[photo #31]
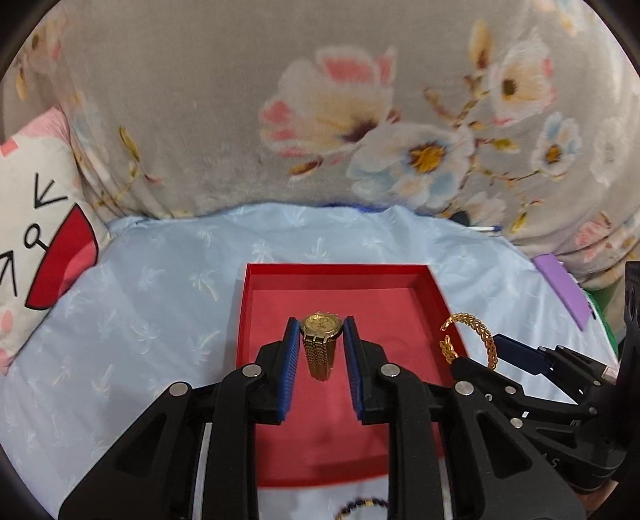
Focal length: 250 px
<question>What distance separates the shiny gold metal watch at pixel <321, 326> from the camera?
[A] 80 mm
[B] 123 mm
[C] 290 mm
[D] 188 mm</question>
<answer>[B]</answer>
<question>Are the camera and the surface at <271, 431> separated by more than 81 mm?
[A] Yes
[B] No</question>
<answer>[A]</answer>
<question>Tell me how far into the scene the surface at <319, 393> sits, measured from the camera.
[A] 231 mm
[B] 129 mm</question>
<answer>[A]</answer>
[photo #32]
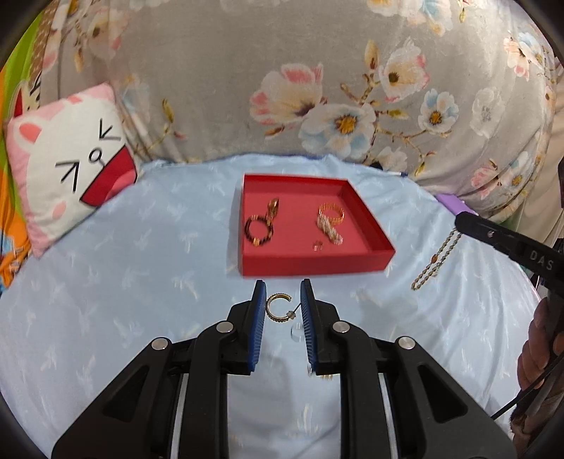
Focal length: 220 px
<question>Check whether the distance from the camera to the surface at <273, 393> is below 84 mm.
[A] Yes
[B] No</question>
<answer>[B]</answer>
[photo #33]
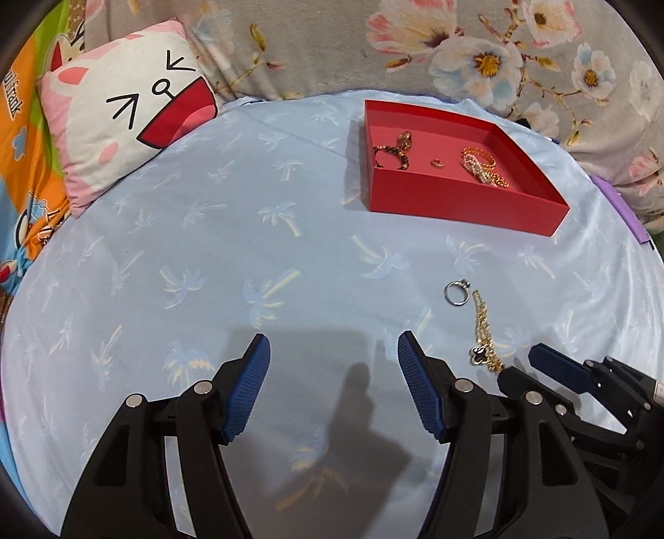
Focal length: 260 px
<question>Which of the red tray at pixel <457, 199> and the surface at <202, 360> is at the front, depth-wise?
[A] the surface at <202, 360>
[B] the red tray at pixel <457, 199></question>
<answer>[A]</answer>
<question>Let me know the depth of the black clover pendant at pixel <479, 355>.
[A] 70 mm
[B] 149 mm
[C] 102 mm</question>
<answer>[B]</answer>
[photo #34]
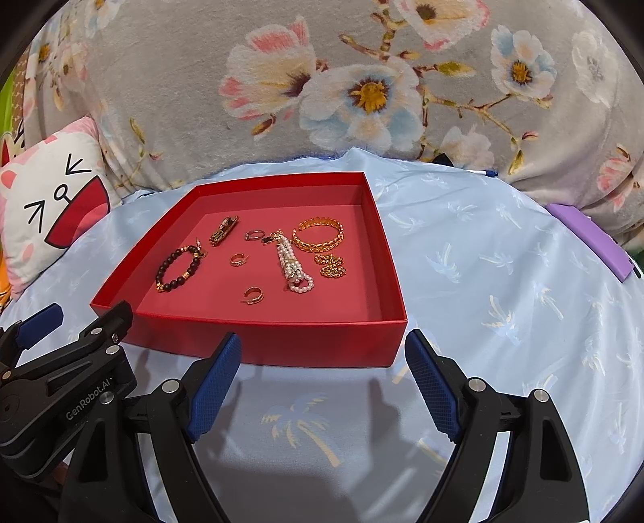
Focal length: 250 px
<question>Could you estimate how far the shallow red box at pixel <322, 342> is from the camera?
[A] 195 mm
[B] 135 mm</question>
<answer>[B]</answer>
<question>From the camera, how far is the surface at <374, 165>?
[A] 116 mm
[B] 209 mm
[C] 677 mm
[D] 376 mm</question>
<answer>[D]</answer>
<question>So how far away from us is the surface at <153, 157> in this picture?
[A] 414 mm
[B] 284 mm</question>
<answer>[A]</answer>
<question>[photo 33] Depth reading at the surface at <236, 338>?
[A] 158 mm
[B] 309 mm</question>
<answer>[A]</answer>
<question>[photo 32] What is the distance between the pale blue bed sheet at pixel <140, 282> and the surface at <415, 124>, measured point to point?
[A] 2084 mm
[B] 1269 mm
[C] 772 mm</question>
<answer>[C]</answer>
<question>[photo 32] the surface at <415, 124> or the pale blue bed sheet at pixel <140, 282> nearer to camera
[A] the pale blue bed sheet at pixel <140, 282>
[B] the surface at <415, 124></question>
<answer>[A]</answer>
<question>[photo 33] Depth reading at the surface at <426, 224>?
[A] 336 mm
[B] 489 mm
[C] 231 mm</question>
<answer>[C]</answer>
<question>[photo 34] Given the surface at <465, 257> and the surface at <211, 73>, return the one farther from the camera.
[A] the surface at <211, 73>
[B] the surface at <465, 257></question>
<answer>[A]</answer>
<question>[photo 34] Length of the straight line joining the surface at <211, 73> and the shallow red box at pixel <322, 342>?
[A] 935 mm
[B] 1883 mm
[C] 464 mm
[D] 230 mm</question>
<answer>[C]</answer>
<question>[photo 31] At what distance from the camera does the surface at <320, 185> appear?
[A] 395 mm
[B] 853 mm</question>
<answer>[A]</answer>
